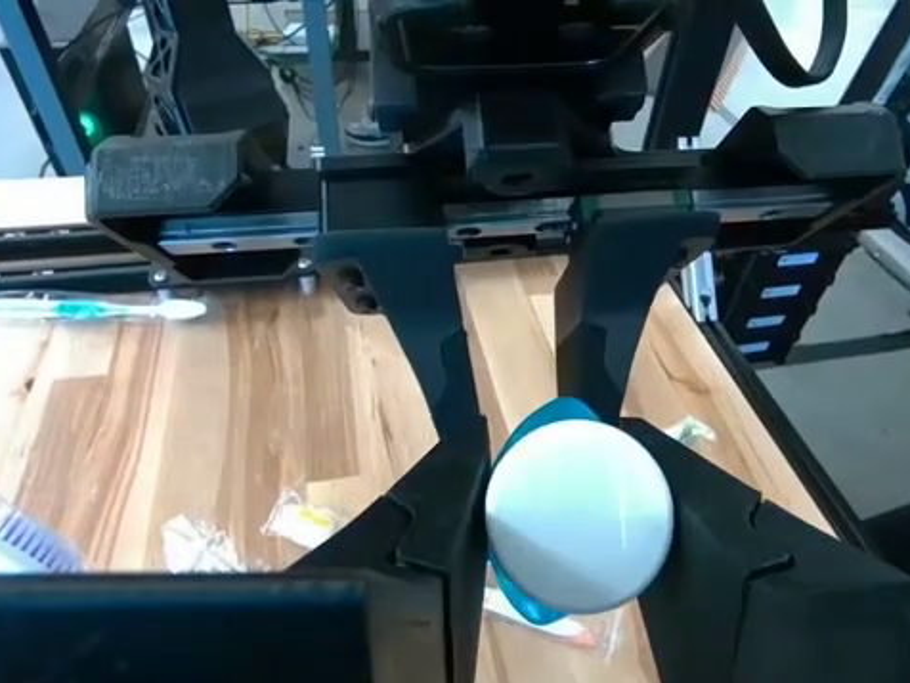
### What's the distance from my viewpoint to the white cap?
71 millimeters.

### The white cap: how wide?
22 millimeters.

